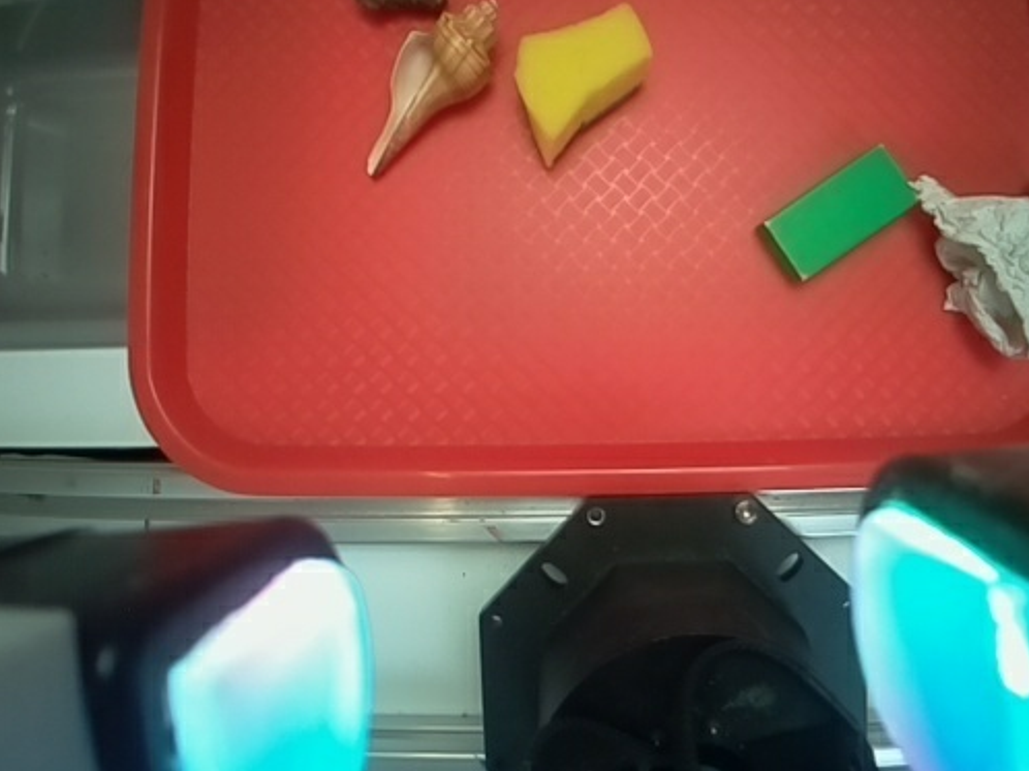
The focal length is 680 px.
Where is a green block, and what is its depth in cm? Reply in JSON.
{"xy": [837, 211], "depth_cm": 29.2}
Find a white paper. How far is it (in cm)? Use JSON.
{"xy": [1005, 257], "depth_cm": 27.8}
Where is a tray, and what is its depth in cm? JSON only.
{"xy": [505, 373], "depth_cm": 29.4}
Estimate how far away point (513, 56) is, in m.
0.304
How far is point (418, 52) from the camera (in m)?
0.289
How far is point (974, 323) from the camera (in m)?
0.295
